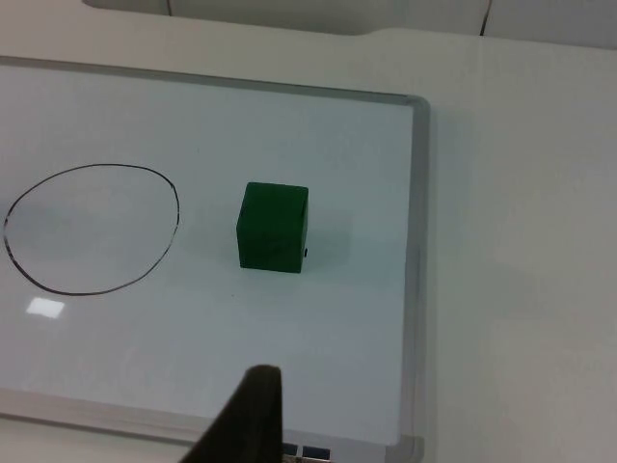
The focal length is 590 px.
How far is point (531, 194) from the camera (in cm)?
53.2
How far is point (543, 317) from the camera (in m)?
0.447
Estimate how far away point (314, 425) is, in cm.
38.6
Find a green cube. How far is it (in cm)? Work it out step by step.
Pixel: (271, 229)
Edge pixels: (267, 269), (276, 185)
Span in the image = sqrt((276 - 267)^2 + (269 - 185)^2) = 84 px
Actual span ≈ 6.7 cm
Distance from the camera = focal length * actual span / span in the image = 590 * 6.7 / 84 = 47.1 cm
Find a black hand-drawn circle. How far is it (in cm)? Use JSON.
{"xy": [101, 164], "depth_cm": 54.8}
